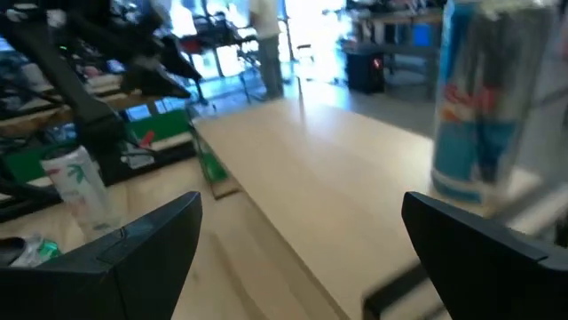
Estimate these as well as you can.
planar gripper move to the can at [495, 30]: 4.2 in to the right, then 2.6 in up
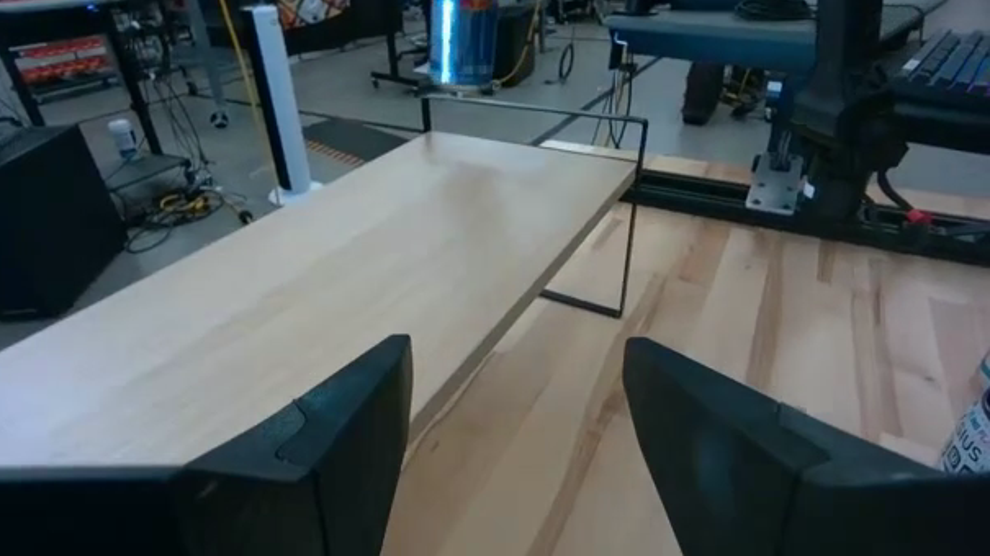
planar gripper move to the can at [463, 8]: 0.6 in to the left, then 3.9 in up
